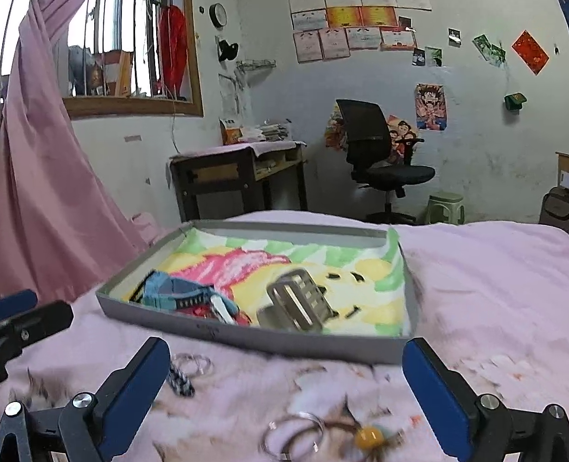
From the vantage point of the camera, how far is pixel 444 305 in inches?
10.82

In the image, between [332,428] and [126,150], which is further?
[126,150]

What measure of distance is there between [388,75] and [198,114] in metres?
1.433

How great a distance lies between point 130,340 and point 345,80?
222.1cm

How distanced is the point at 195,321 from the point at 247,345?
5.3 cm

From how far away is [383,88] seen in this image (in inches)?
74.24

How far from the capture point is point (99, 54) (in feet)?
2.503

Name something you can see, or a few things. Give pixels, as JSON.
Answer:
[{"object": "silver metal link watch band", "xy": [298, 302]}]

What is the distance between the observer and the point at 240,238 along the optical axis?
0.486m

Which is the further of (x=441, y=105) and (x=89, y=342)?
(x=441, y=105)

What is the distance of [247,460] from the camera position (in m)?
0.136

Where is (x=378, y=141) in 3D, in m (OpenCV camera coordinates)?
(0.647, -0.636, 1.831)

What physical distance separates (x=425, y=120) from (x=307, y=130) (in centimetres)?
92.8

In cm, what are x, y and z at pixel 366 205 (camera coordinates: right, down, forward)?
(65.2, -21.0, 220.0)

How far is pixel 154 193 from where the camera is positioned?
42.59 inches

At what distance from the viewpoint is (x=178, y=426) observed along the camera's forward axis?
0.148 metres

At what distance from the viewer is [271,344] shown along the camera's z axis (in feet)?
0.749
